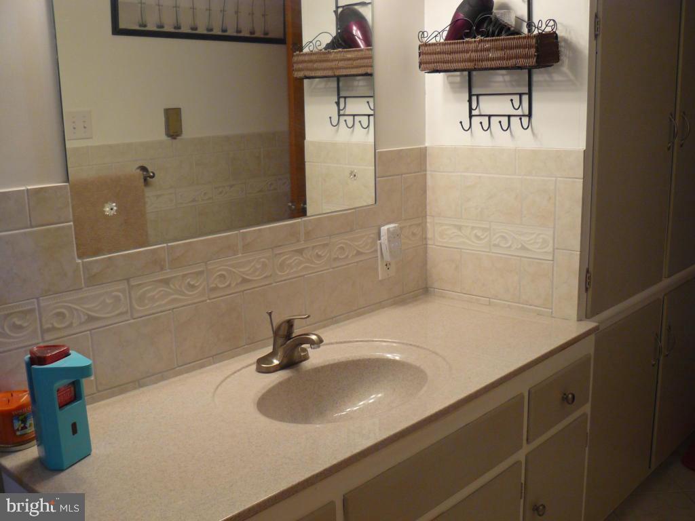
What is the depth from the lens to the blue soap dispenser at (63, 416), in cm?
125.8
